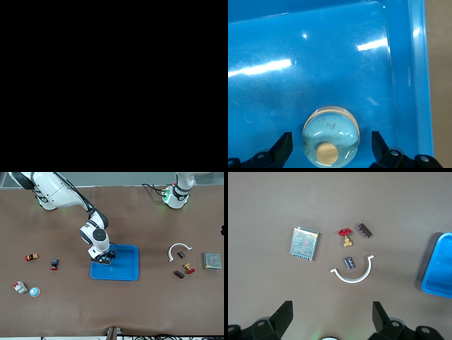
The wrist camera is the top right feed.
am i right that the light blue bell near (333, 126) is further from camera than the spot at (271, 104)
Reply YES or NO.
NO.
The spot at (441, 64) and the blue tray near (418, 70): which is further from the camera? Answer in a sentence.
Ranking the spot at (441, 64) and the blue tray near (418, 70) by depth, the farther comes out as the spot at (441, 64).
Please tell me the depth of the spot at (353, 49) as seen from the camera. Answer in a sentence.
The z-distance from the camera to the spot at (353, 49) is 5.8 inches.
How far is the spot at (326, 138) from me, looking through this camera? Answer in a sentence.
The distance from the camera to the spot at (326, 138) comes out to 4.9 inches.
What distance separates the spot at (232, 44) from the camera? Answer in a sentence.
Relative to the camera, the spot at (232, 44) sits at a depth of 5.9 inches.
